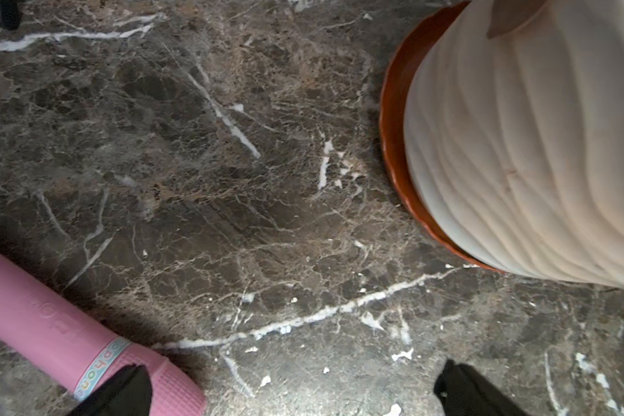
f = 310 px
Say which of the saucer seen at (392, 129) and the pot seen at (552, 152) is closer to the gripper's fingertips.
pot

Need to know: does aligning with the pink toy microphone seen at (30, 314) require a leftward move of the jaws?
yep

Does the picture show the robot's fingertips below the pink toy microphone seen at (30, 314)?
yep

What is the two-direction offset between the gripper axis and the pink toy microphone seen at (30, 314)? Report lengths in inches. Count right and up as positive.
-6.1, -1.9

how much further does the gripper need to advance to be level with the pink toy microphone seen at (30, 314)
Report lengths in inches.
2.8

